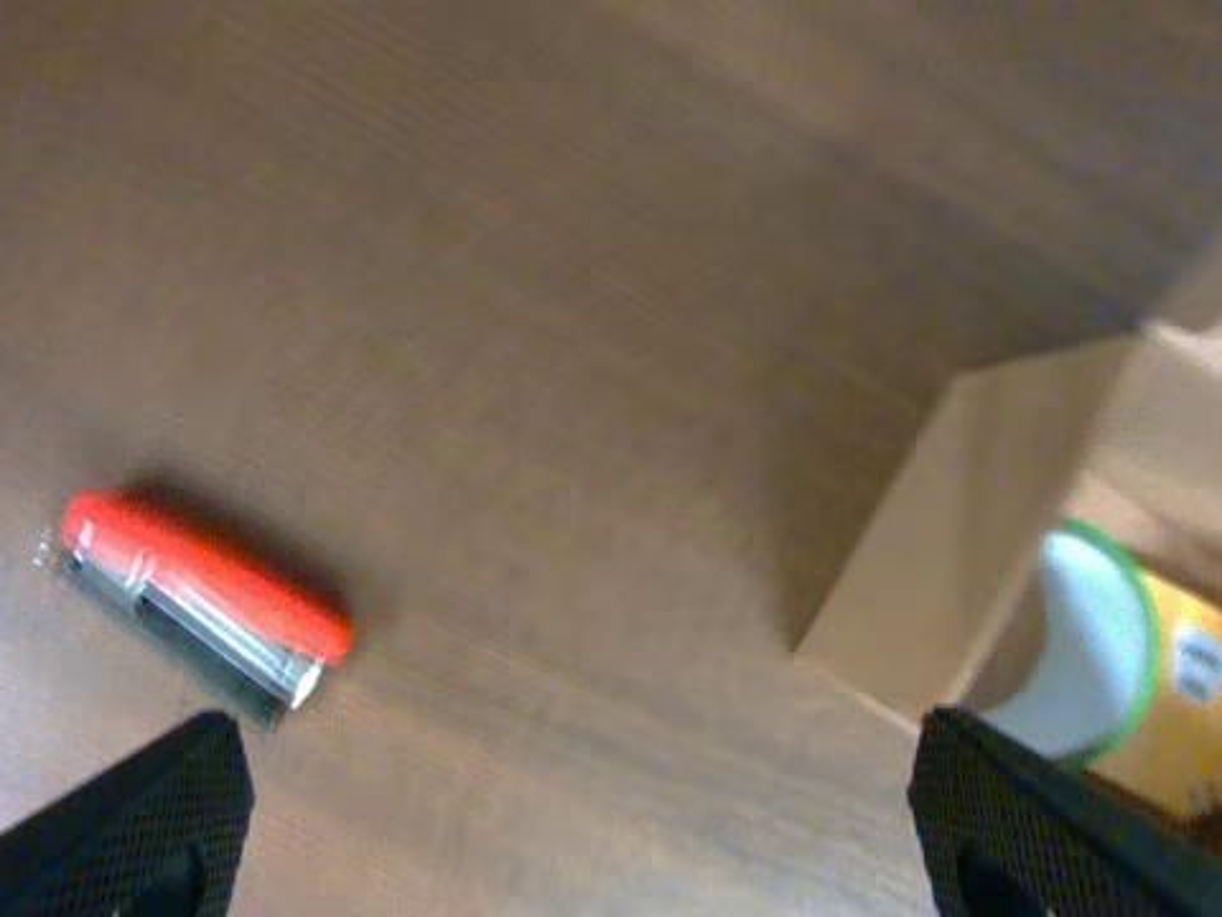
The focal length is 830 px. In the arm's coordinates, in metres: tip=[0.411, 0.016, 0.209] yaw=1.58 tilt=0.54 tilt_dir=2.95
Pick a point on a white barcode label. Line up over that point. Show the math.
White barcode label: pixel (1205, 658)
Spot straight below the gripper: (521, 589)
Error right in the picture ≈ 0.270 m
Error up in the picture ≈ -0.026 m
Picture right, in the arm's axes = (cos(yaw), sin(yaw)) = (cos(1.58), sin(1.58)) = (-0.009, 1.000)
Picture up, in the arm's axes = (-sin(yaw), cos(yaw)) = (-1.000, -0.009)
Move = error right × picture right + error up × picture up = 0.270 × (-0.009, 1.000) + (-0.026) × (-1.000, -0.009) = (0.024, 0.270) m
Target = tip + move = (0.411, 0.016) + (0.024, 0.270) = (0.435, 0.286) m
Distance to move = √(0.024² + 0.270²) = 0.271 m
Lined up to begin with (within 0.02 m)? 0.271 ≥ 0.02, so no
